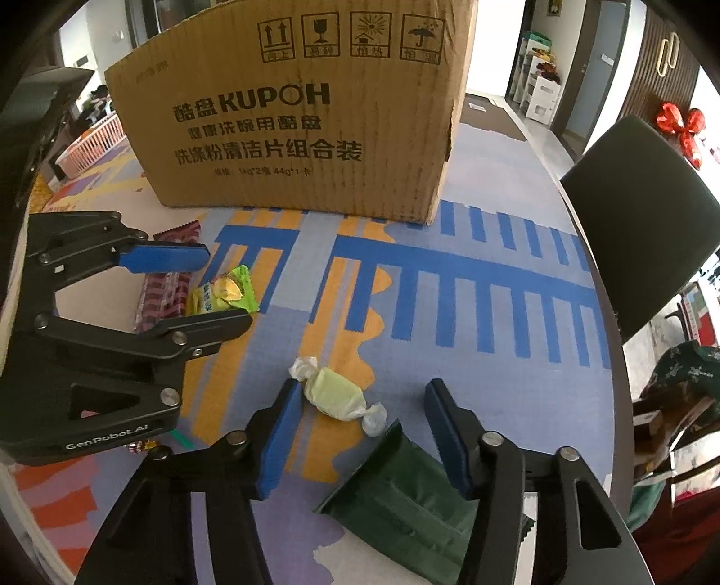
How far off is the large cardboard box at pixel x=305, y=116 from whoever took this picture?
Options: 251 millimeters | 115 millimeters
115 millimeters
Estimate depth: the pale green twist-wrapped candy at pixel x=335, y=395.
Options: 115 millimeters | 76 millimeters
115 millimeters
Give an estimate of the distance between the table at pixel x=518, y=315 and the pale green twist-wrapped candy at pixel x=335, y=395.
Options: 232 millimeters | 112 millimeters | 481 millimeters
112 millimeters
